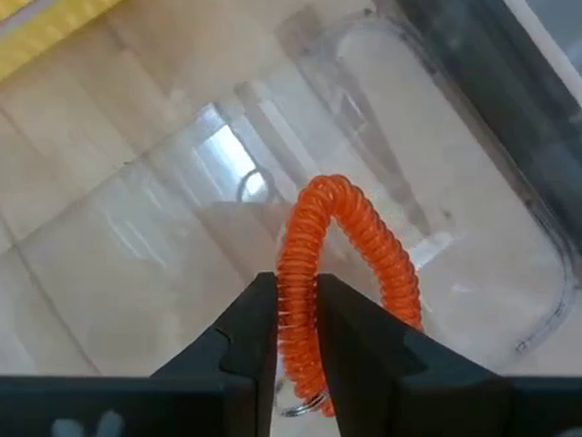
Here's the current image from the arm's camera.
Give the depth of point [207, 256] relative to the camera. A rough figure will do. 15 cm.
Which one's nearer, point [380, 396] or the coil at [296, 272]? Point [380, 396].
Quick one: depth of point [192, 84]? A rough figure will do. 16 cm.
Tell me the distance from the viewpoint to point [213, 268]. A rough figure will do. 15 cm.
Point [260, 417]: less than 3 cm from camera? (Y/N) N.
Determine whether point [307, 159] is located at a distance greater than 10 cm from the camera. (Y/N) Y.
